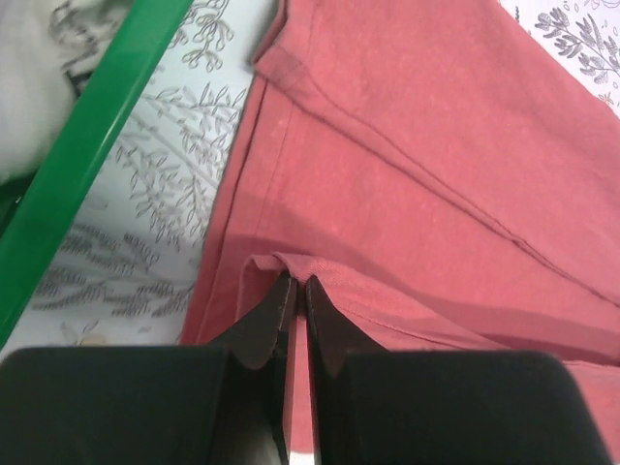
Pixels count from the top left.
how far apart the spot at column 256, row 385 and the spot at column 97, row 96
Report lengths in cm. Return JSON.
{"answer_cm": 8.3}
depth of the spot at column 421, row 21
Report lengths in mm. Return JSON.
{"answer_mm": 199}
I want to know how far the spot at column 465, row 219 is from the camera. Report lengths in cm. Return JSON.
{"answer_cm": 23.7}
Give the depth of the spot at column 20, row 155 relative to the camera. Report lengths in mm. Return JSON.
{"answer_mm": 100}
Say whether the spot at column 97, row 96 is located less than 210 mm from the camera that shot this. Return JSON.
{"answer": true}
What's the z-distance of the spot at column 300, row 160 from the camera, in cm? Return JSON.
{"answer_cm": 18.5}
